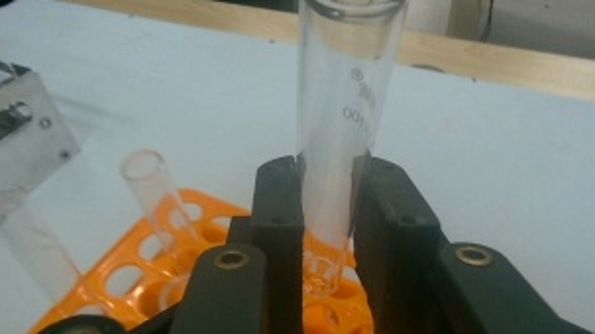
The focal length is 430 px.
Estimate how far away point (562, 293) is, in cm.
22.3
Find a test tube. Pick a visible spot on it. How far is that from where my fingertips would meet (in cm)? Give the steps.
Where the fingertips would meet: pixel (329, 223), depth ≈ 11.2 cm
Test tube: pixel (144, 171), depth ≈ 14.9 cm
Forward = object depth − fingertip depth = 14.9 − 11.2 = 3.7 cm
Right of the fingertips ≈ -6.2 cm
Down from the fingertips ≈ -1.6 cm
Distance = √(forward² + right² + down²) = √(3.7² + (-6.2)² + (-1.6)²) = 7.4 cm
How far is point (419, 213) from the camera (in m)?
0.08
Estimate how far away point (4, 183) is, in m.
0.30
